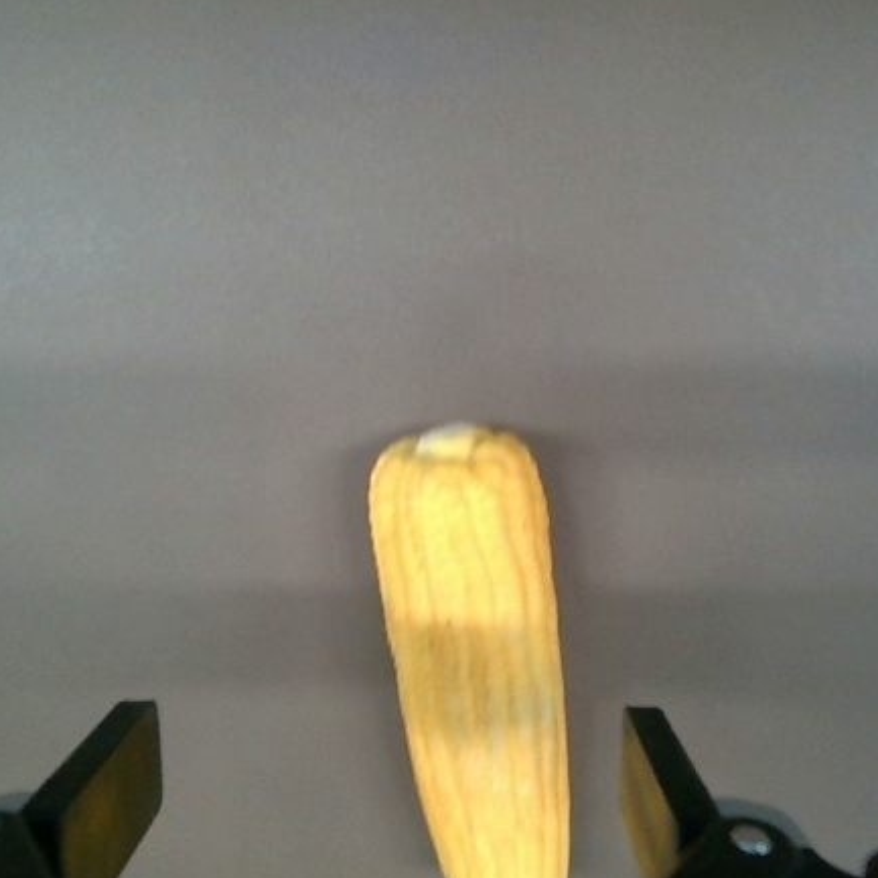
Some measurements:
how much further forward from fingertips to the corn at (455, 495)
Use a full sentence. The forward distance from the fingertips along the gripper's pointing direction to the corn at (455, 495) is 4.6 cm.
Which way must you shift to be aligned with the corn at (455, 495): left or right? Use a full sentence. Horizontally, the corn at (455, 495) is offset from the gripper to the right.
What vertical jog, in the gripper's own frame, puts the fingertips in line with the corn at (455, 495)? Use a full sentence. For the arm to point straight at the corn at (455, 495), its up/down shift in the gripper's frame is 4.0 cm up.
